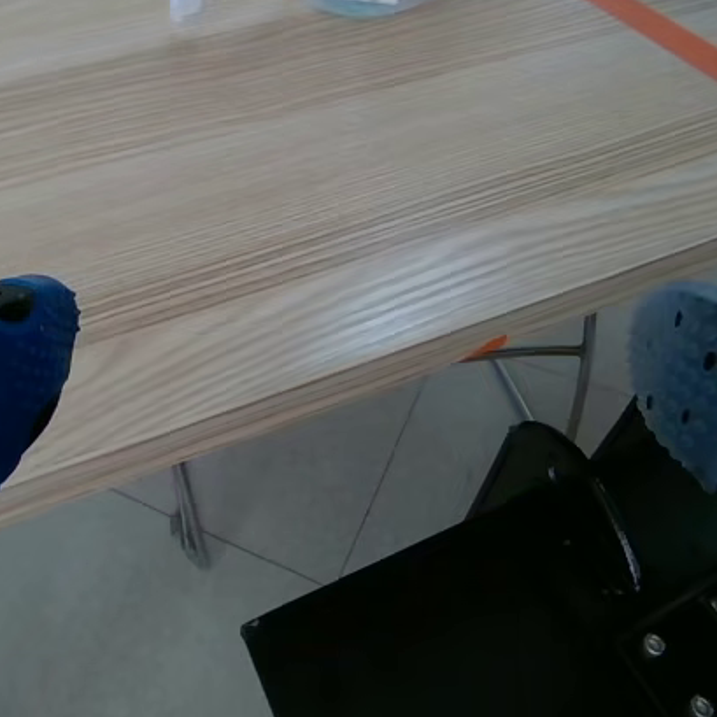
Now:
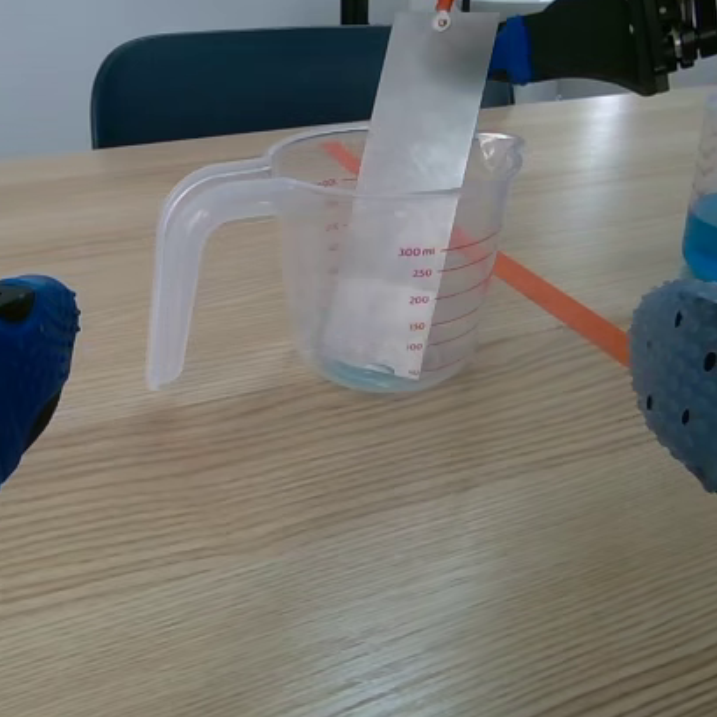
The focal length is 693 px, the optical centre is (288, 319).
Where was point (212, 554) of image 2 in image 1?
[242, 122]
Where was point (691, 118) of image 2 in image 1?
out of view
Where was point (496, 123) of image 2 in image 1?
out of view
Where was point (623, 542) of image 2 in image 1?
[550, 99]
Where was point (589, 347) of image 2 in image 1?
out of view
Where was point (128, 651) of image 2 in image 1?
[191, 174]
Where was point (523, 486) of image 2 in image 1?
[479, 71]
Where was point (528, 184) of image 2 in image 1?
out of view
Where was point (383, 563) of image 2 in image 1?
[370, 119]
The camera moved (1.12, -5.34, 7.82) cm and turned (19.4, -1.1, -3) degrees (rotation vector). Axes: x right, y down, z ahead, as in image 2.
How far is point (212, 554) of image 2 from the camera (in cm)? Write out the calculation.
Same point in image 1: (242, 122)
Lens distortion: small
Corrected for the turn = (242, 122) rotated by (-19.4, 1.1, 3) degrees = (261, 360)
Disparity in y = 360 - 554 = -194 px
Pixels from centre = 360 - 319 = 41 px
Depth = (focal length × move down - pixels from centre × move ahead) / disparity = (693 × (-5.34) - 41 × 7.82) / (-194) = (-3700.62 - 320.62) / (-194) = -4021.24 / (-194) = 20.7 cm
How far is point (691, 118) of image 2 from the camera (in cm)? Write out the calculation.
Same point in image 1: out of view, so can't triangulate
Estimated depth ≈ 66.2 cm
